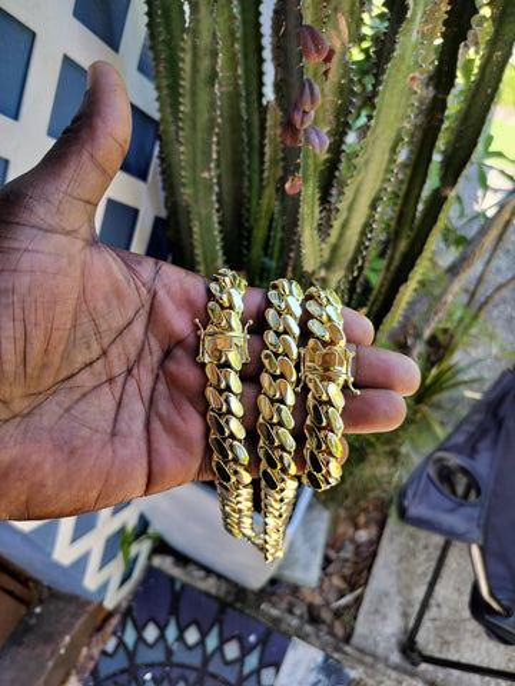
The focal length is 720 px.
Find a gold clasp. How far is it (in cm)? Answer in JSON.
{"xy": [223, 345], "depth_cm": 28.2}
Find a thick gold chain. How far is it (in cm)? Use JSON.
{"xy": [273, 400], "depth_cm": 28.3}
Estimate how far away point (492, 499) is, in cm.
41.1
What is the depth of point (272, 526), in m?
0.315
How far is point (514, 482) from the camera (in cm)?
40.5
